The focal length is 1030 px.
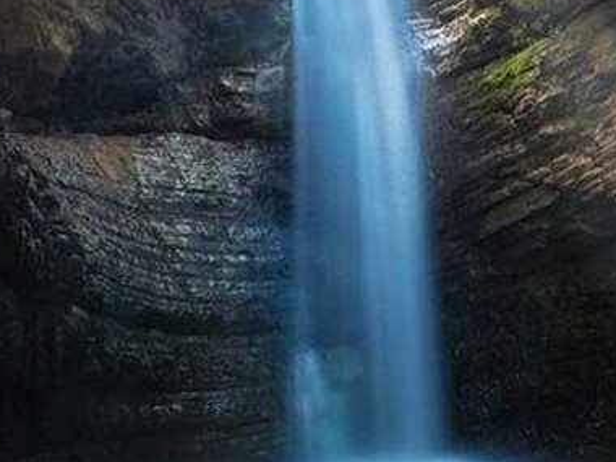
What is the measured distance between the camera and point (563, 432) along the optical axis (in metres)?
15.1

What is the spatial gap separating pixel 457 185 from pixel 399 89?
101 inches

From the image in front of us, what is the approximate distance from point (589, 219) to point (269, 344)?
5425 millimetres

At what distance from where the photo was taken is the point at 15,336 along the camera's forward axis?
43.2ft

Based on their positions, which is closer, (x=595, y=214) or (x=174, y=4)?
(x=595, y=214)

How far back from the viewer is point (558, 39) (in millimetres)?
15815

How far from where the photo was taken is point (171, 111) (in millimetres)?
17718

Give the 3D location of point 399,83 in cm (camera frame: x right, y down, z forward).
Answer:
(166, -268, 1851)

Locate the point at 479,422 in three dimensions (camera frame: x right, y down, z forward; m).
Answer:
(2.67, 2.97, 16.21)

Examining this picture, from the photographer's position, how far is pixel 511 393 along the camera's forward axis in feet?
51.9

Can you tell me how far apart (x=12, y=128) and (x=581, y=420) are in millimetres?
9427

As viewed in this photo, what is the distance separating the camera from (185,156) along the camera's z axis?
17178 mm

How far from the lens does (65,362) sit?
13.8 metres

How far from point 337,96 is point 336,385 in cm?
533

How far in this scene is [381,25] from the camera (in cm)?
1956

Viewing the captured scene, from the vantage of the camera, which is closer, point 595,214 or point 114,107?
point 595,214

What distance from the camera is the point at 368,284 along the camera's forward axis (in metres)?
17.4

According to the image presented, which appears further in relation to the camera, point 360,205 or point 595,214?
point 360,205

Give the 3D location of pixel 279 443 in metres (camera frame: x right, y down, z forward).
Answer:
(-0.43, 3.26, 16.14)

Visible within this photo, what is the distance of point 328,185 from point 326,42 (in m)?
3.02

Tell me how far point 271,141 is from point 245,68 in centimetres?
164
